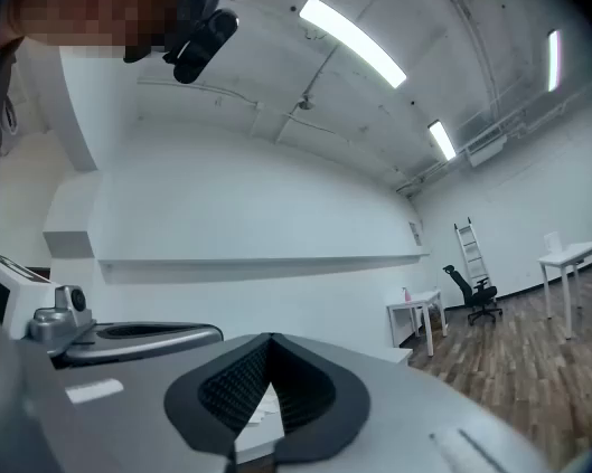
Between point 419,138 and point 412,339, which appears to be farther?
point 419,138

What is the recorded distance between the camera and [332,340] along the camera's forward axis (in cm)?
163.9

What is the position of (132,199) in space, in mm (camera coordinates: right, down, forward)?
(-1289, -330, 991)

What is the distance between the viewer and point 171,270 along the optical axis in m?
1.124

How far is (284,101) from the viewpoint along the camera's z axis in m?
1.693

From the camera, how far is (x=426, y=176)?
3448mm

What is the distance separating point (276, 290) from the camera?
154.9cm

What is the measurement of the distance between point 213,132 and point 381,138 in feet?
8.667

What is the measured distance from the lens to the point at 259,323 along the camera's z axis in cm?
133.3

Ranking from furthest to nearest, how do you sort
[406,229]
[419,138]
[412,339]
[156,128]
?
[406,229] → [419,138] → [412,339] → [156,128]

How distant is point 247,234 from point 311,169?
4.779ft

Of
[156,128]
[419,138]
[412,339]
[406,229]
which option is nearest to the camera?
[156,128]

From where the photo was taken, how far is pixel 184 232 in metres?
1.150

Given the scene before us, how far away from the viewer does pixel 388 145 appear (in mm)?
2798

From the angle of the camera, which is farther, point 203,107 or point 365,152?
point 365,152

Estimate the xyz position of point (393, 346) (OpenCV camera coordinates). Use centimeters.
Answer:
(150.5, 160.0, 208.0)

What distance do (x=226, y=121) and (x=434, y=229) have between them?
15.842ft

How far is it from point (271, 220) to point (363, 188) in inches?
82.59

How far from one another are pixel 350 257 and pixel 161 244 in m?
2.005

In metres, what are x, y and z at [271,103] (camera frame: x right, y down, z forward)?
(-0.247, -1.540, 1.682)

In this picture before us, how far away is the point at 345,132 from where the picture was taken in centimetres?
246.4

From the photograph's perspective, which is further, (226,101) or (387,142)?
(387,142)

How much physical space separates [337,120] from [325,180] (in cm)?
94.2
